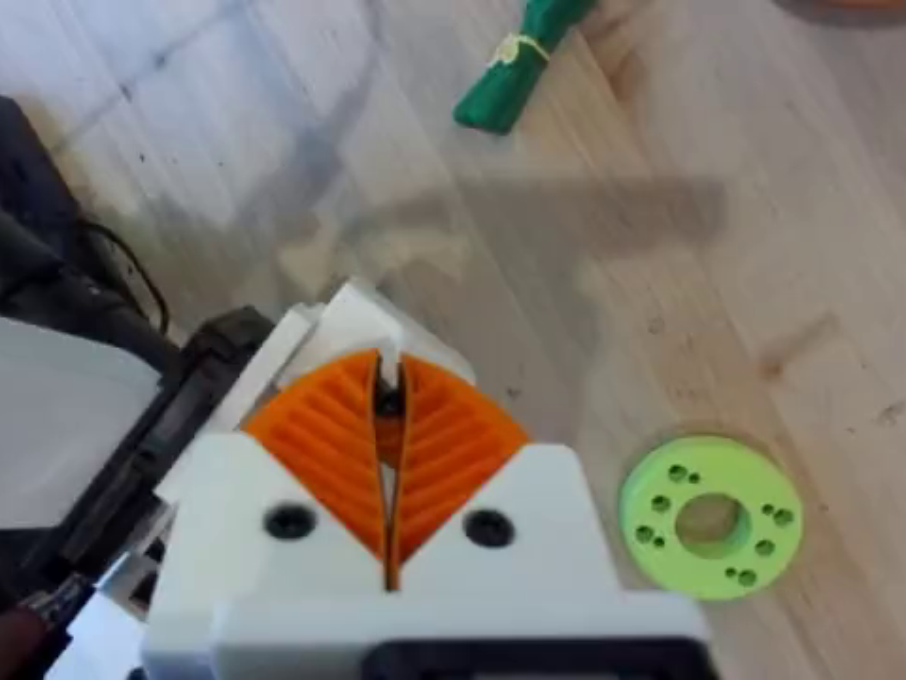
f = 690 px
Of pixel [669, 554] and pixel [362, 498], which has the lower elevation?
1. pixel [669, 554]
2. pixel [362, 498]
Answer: 1. pixel [669, 554]
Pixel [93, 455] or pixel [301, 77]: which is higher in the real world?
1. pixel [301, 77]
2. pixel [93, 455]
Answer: 2. pixel [93, 455]
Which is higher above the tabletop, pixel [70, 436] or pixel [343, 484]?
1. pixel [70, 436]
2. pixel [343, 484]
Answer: 2. pixel [343, 484]
